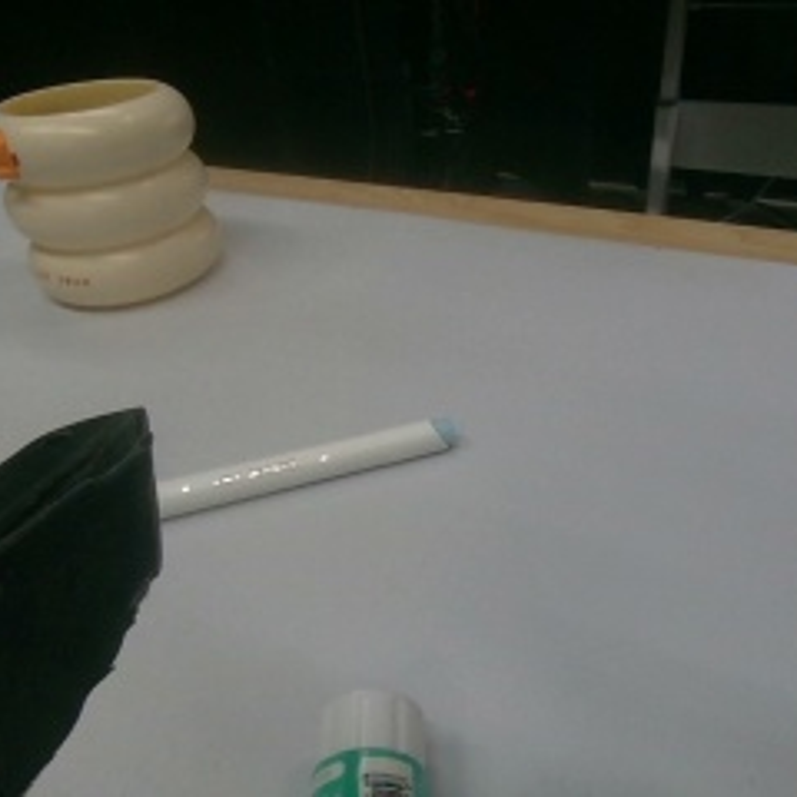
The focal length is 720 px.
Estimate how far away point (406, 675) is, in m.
0.19
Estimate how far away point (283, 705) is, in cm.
18.8
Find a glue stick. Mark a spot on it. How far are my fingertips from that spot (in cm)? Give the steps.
Where the fingertips would meet: at (491, 453), depth ≈ 11.2 cm
Glue stick: at (373, 748), depth ≈ 15.0 cm
Ahead = object depth − fingertip depth = 15.0 − 11.2 = 3.8 cm
Right of the fingertips ≈ -2.1 cm
Down from the fingertips ≈ 6.5 cm
Total distance = √(ahead² + right² + down²) = √(3.8² + (-2.1)² + 6.5²) = 7.8 cm
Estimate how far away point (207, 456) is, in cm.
27.4
